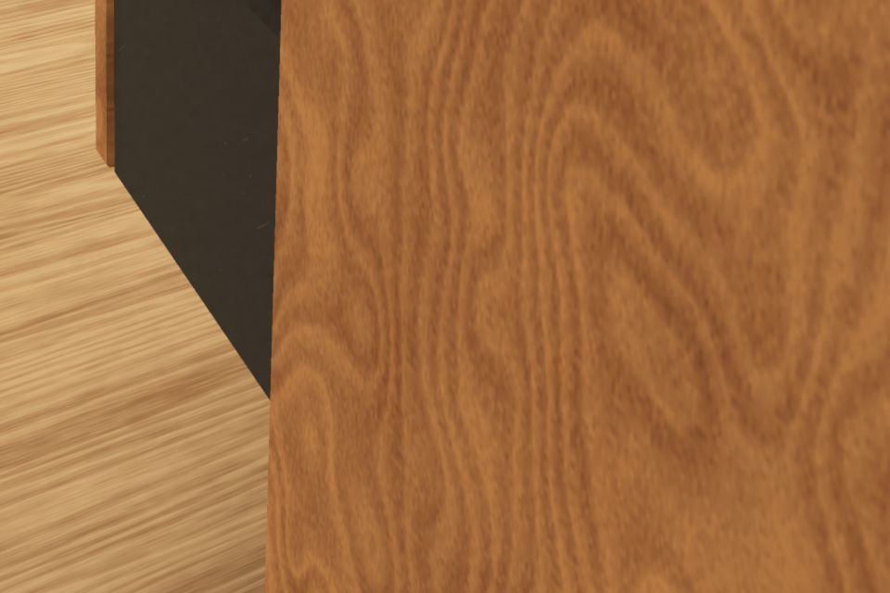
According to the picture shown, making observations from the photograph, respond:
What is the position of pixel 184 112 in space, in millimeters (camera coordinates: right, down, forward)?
(-58, -41, 491)

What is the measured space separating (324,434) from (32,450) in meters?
0.287

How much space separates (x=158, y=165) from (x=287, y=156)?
0.140 m

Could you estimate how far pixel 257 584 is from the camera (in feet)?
1.930

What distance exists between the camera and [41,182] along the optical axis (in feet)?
2.784

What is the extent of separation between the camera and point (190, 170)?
49.2 cm

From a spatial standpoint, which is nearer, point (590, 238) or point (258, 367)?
point (590, 238)

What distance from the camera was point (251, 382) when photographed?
0.700m

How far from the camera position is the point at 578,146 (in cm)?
27.1

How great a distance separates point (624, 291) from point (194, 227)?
0.798 feet

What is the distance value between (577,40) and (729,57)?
38mm

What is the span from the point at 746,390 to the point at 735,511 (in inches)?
0.57

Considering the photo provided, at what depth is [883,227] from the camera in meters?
0.209

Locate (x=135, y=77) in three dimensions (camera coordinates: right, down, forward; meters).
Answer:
(-0.074, -0.053, 0.532)

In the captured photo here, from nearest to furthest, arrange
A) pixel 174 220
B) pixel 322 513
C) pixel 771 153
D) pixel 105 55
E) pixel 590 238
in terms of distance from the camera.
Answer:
pixel 771 153, pixel 590 238, pixel 322 513, pixel 174 220, pixel 105 55

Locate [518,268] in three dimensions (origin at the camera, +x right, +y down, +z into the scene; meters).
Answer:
(0.010, -0.004, 0.293)

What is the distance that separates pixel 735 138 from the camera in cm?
23.4

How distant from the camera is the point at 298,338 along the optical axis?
391 millimetres

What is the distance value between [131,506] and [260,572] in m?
0.050

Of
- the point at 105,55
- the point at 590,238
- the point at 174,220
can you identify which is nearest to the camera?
the point at 590,238

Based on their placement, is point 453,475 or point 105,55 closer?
point 453,475

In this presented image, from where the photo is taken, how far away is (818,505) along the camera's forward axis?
8.86 inches
